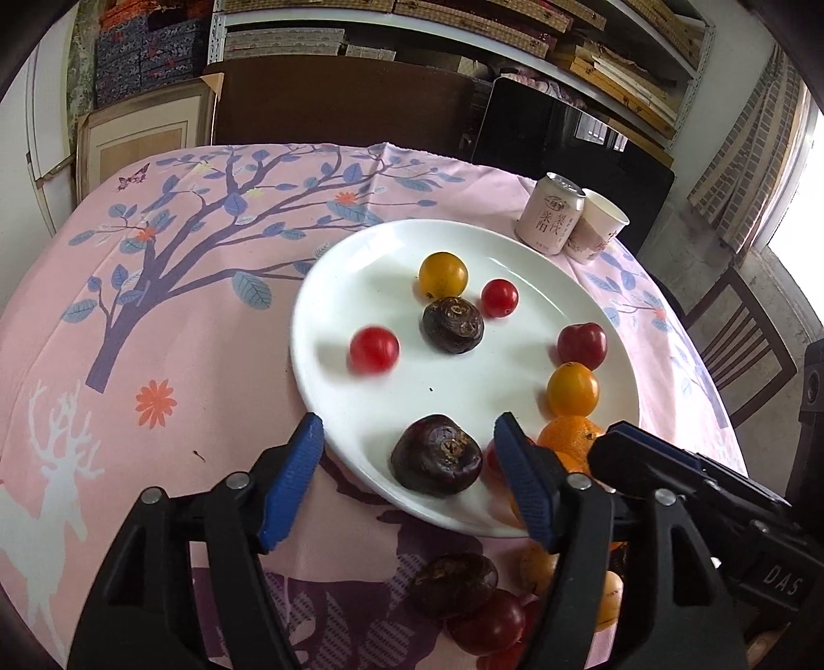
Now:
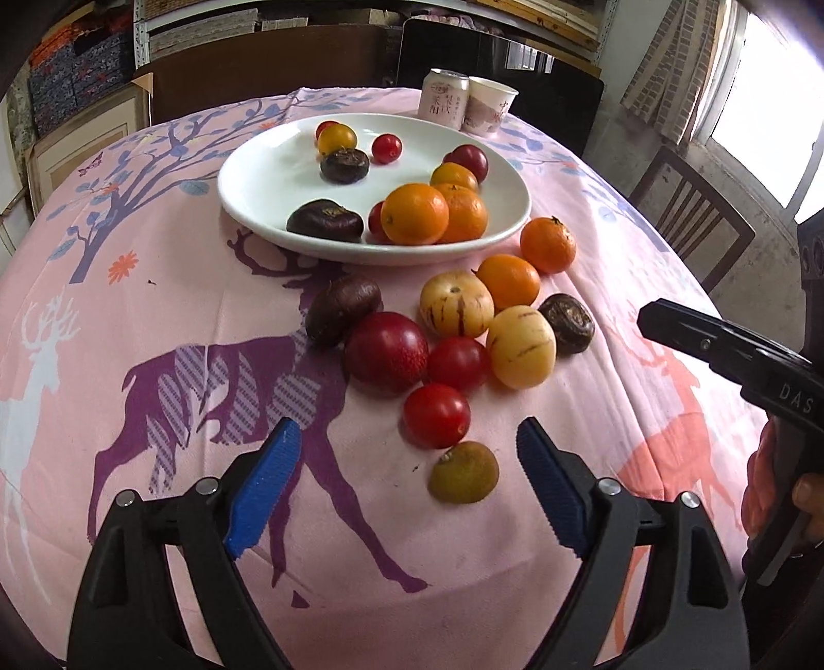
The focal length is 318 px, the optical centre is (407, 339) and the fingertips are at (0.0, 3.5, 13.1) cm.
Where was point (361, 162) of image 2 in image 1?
[477, 333]
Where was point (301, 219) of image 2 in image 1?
[411, 458]
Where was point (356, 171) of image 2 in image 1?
[467, 342]
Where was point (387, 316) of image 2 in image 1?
[499, 600]
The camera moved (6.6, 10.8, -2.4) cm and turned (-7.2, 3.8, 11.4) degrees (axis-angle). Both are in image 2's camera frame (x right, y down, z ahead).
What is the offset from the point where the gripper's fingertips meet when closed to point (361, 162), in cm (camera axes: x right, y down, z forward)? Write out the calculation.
Same point in image 1: (477, 333)
Lens distortion: too large to triangulate
Depth by eye ≈ 23.3 cm
Right of the camera ≈ -3.8 cm
Down from the camera ≈ -14.7 cm
From the fingertips = (right, down, depth) − fingertips = (-3.8, -14.7, 23.3) − (0.0, 3.5, 13.1) = (-3.8, -18.2, 10.2) cm
Between the fingers? no
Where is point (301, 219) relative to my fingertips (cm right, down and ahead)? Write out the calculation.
Same point in image 1: (411, 458)
Lens distortion: too large to triangulate
Depth by eye ≈ 16.8 cm
Right of the camera ≈ -6.2 cm
Down from the camera ≈ -7.0 cm
From the fingertips = (right, down, depth) − fingertips = (-6.2, -7.0, 16.8) − (0.0, 3.5, 13.1) = (-6.2, -10.5, 3.7) cm
Between the fingers? no
